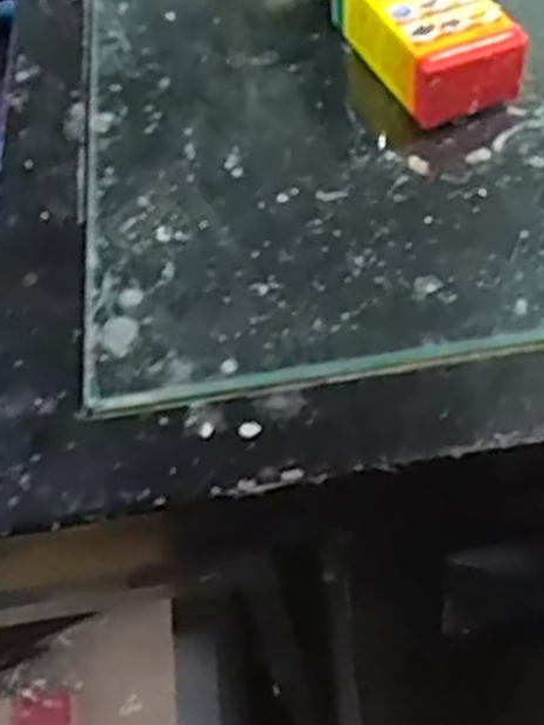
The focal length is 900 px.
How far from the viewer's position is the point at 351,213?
11.60 inches

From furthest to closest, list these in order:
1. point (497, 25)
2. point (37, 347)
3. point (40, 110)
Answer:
point (40, 110), point (497, 25), point (37, 347)

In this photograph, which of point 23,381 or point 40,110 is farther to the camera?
point 40,110

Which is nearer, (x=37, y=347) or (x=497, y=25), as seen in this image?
(x=37, y=347)

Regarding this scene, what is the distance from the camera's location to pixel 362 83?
0.33 metres

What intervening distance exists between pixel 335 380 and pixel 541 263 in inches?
2.94

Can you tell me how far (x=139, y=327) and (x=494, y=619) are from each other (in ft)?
0.61

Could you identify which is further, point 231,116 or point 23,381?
point 231,116

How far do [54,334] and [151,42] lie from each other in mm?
147

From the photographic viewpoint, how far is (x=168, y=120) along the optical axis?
13.13 inches

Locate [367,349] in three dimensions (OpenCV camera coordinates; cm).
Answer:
(2.8, -0.4, 25.9)

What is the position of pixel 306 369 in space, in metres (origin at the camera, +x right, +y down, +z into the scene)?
(0.010, 0.002, 0.257)

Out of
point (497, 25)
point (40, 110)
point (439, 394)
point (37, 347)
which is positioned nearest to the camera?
point (439, 394)

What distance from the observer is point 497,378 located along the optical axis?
0.25m

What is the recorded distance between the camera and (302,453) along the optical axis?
24.3 cm

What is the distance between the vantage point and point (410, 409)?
0.25 m

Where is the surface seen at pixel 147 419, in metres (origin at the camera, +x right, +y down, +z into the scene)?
(-0.035, 0.016, 0.257)

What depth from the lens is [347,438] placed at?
244mm

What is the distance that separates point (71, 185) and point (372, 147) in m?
0.10

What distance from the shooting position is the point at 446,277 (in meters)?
0.27

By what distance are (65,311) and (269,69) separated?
130 mm

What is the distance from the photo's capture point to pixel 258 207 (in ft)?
0.98

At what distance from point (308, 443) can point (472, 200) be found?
4.05 inches
